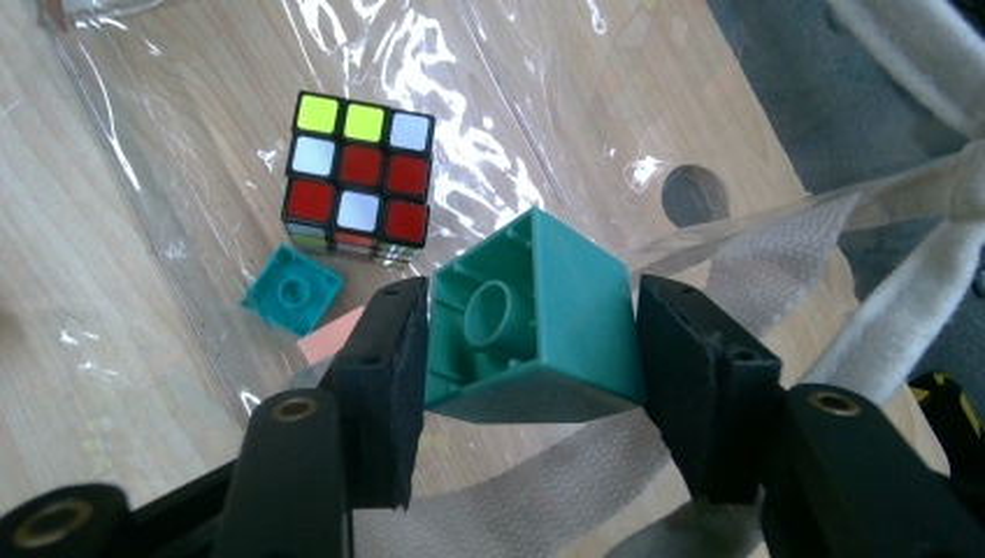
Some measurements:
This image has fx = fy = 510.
Input: Does the small teal block seen at (291,289) measure less than 2.2 cm from side to side?
Output: No.
